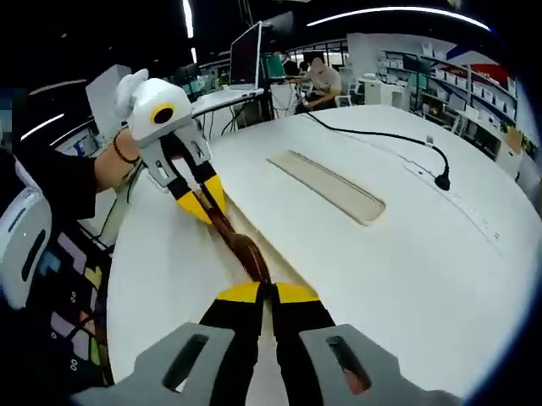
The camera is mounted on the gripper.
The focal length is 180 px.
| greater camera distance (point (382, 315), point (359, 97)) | point (359, 97) |
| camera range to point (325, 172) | 29.5 cm |
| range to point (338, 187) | 26.1 cm |
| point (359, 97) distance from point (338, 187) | 322.5 cm |
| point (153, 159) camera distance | 17.5 cm |
